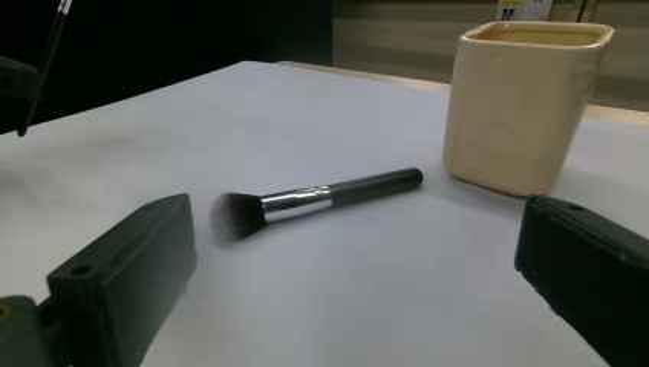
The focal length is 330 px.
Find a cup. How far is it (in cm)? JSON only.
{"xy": [525, 66], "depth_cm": 19.9}
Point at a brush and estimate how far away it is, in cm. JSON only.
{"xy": [242, 213], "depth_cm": 22.6}
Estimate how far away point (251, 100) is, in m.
0.479
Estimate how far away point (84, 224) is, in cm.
26.3
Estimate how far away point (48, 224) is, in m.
0.267
